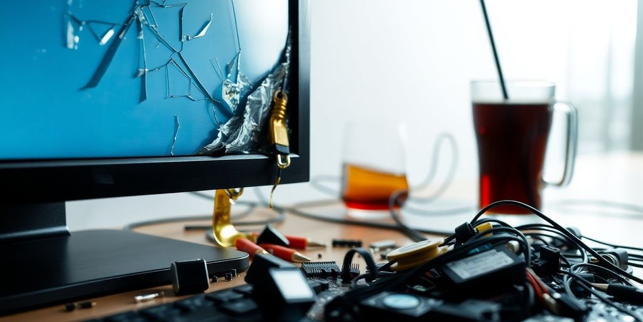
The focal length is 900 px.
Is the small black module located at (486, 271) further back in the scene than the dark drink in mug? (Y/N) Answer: N
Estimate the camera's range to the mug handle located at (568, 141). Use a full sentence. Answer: The estimated depth of the mug handle located at (568, 141) from the camera is 39.5 in.
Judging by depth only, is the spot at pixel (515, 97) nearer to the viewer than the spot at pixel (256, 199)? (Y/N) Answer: Y
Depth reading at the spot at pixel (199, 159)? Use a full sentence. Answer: The spot at pixel (199, 159) has a depth from the camera of 28.7 in.
